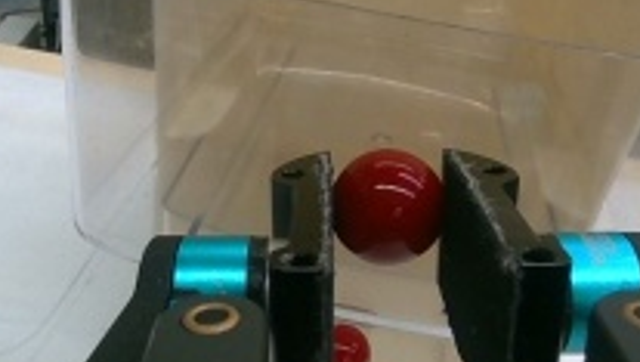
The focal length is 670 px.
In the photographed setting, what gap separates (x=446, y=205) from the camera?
0.104 metres

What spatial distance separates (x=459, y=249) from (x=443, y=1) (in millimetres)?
222

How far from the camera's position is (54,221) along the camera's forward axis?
0.305 m

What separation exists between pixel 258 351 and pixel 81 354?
0.204 m

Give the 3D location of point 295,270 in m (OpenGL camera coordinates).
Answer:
(-0.003, -0.010, -0.076)

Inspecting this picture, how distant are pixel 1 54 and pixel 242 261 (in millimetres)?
447

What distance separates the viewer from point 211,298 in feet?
0.231

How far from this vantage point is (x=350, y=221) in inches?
4.12

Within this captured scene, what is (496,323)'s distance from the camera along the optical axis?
0.081 metres

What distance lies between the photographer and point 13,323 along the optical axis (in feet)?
0.826

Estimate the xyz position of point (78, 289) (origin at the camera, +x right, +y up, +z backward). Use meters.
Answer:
(-0.098, -0.044, -0.271)

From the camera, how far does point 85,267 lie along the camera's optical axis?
0.282 m

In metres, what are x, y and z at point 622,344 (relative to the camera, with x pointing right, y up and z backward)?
(0.029, -0.015, -0.063)

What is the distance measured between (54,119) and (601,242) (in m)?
0.352

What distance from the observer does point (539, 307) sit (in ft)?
0.246

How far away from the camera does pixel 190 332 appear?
0.065 metres
